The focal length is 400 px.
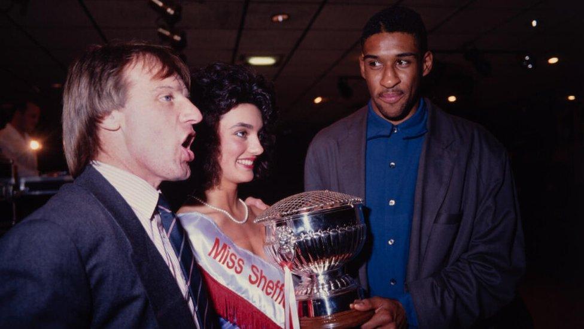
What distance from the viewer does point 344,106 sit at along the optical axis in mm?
10961

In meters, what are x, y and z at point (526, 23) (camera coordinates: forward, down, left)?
(5.32, -1.87, -3.11)

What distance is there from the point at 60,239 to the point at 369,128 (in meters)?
1.25

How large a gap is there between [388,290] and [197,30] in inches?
177

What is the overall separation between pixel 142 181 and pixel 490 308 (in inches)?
50.1

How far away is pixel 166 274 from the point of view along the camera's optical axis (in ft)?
3.44

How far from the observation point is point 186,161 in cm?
128

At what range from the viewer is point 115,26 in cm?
488

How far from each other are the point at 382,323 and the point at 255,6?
13.2 feet

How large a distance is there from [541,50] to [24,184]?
7.52 m

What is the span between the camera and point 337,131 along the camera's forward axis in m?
1.75

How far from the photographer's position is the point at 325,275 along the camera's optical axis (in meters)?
1.29

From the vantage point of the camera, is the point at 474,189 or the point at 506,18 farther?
the point at 506,18

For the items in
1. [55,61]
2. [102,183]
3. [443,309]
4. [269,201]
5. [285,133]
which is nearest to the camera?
[102,183]

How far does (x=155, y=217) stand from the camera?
1.24 meters

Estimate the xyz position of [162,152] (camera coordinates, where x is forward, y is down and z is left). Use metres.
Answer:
(1.21, -0.04, 0.39)

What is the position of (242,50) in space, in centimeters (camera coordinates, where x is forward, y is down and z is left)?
(595, -169, 74)

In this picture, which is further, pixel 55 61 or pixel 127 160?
pixel 55 61

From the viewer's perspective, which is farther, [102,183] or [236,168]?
[236,168]

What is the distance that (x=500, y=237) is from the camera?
4.83ft

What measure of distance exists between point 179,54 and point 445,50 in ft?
19.0

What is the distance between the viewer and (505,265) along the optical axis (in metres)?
1.46

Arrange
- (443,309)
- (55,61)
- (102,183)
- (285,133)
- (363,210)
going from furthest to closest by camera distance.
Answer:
(285,133), (55,61), (363,210), (443,309), (102,183)
